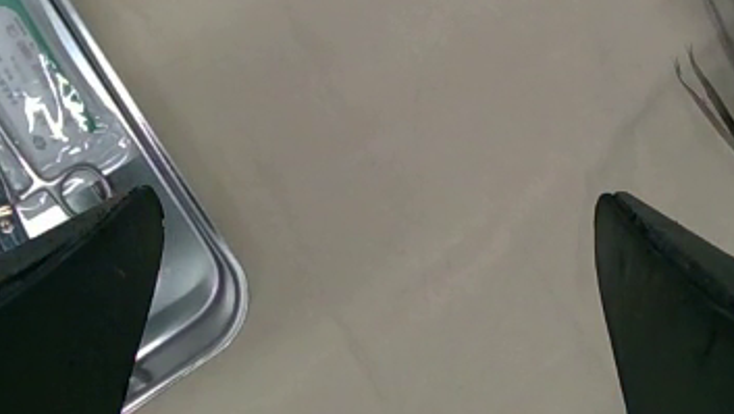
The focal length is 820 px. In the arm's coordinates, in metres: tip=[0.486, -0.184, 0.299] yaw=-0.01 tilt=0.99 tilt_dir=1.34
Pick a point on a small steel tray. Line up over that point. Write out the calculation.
Small steel tray: pixel (196, 313)
Going straight down, the gripper lands at: (228, 179)
Error right in the picture ≈ -0.015 m
Error up in the picture ≈ -0.063 m
Picture right, in the arm's axes = (cos(yaw), sin(yaw)) = (cos(-0.01), sin(-0.01)) = (1.000, -0.010)
Picture up, in the arm's axes = (-sin(yaw), cos(yaw)) = (0.010, 1.000)
Move = error right · picture right + error up · picture up = -0.015 · (1.000, -0.010) + (-0.063) · (0.010, 1.000) = (-0.016, -0.063) m
New position = tip + move = (0.486, -0.184) + (-0.016, -0.063) = (0.470, -0.247) m
Length of the move = √((-0.016)² + (-0.063)²) = 0.065 m
Lined up already (within 0.02 m)? 0.065 ≥ 0.02, so no
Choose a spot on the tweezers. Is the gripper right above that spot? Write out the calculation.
Tweezers: pixel (718, 115)
Going straight down, the gripper lands at: (228, 179)
Error right in the picture ≈ 0.297 m
Error up in the picture ≈ 0.041 m
Picture right, in the arm's axes = (cos(yaw), sin(yaw)) = (cos(-0.01), sin(-0.01)) = (1.000, -0.010)
Picture up, in the arm's axes = (-sin(yaw), cos(yaw)) = (0.010, 1.000)
Move = error right · picture right + error up · picture up = 0.297 · (1.000, -0.010) + 0.041 · (0.010, 1.000) = (0.297, 0.038) m
New position = tip + move = (0.486, -0.184) + (0.297, 0.038) = (0.783, -0.146) m
Length of the move = √(0.297² + 0.038²) = 0.299 m
Lined up (within 0.02 m)? 0.299 ≥ 0.02, so no
